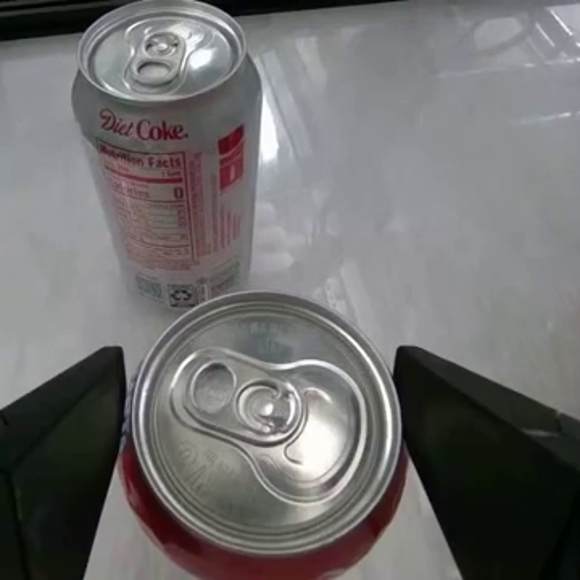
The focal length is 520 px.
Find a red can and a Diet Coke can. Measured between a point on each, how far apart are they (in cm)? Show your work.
Red can: pixel (265, 426), depth ≈ 9.8 cm
Diet Coke can: pixel (171, 153), depth ≈ 16.5 cm
Difference across the image ≈ 7.2 cm
Depth difference = 16.5 − 9.8 = 6.7 cm
Straight-line distance = √(difference across the image² + depth difference²) = √(7.2² + 6.7²) = 9.8 cm
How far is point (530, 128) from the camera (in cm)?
32.2
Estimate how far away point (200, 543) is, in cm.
9.1
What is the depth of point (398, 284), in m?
0.266
